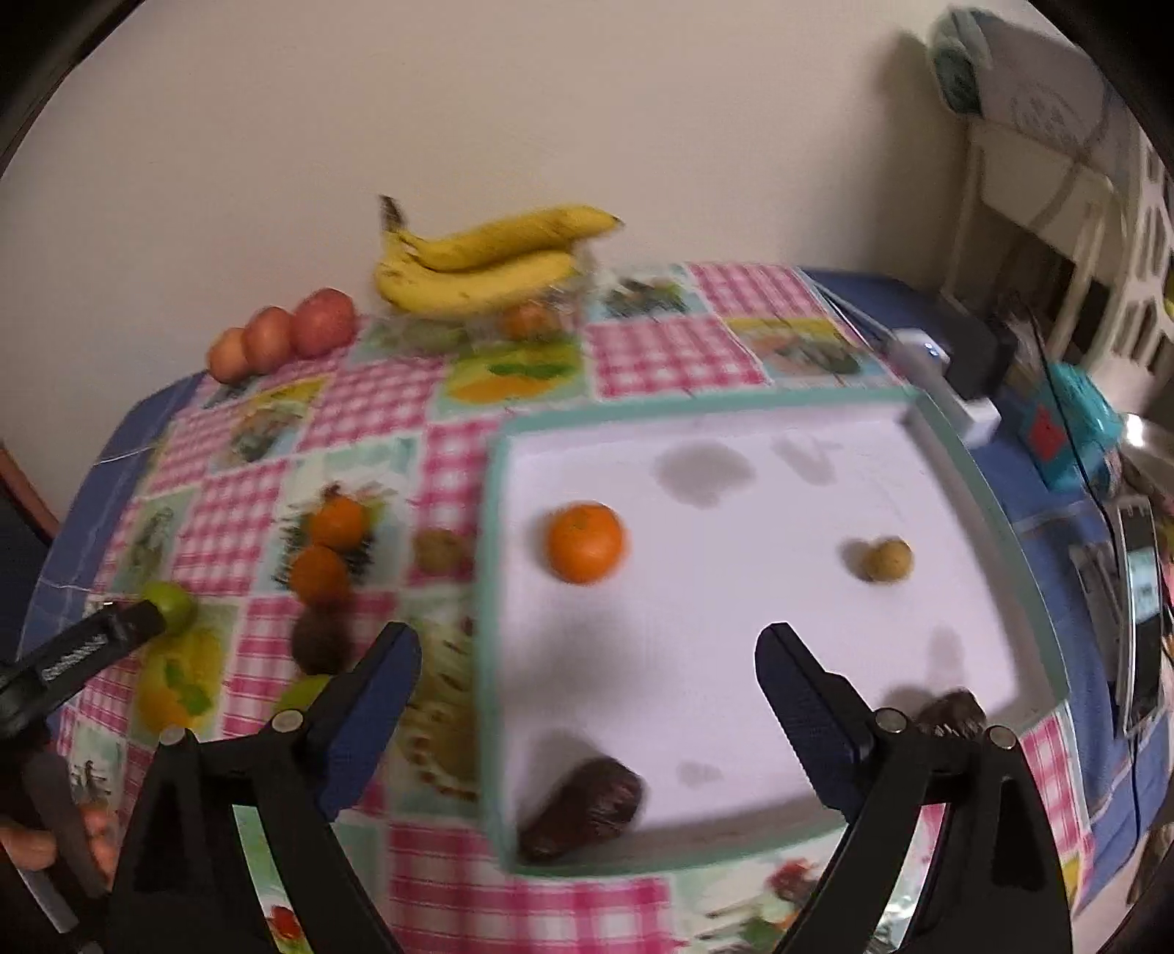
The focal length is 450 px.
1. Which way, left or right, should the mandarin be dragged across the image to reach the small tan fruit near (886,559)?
Right.
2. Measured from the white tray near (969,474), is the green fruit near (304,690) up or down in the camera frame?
Down.
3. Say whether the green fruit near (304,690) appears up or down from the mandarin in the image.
Down.
